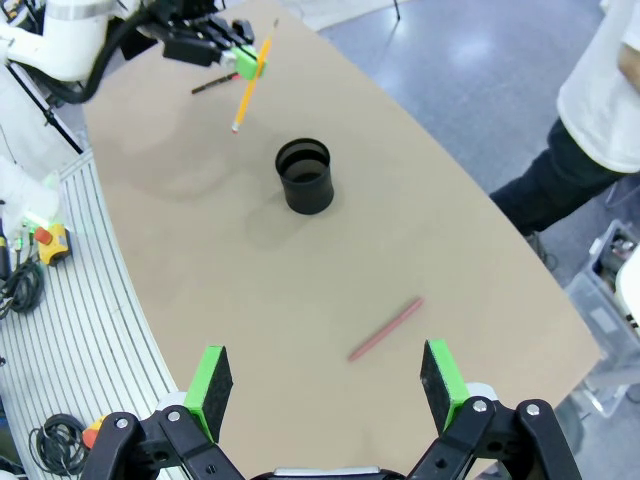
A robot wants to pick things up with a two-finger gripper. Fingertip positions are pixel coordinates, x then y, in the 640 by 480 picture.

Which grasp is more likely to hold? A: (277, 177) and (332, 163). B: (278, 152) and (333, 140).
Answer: A

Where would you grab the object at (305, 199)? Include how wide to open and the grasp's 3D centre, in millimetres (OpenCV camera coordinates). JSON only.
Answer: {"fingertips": [[281, 190], [335, 178]], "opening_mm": 90, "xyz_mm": [-20, -106, 585]}

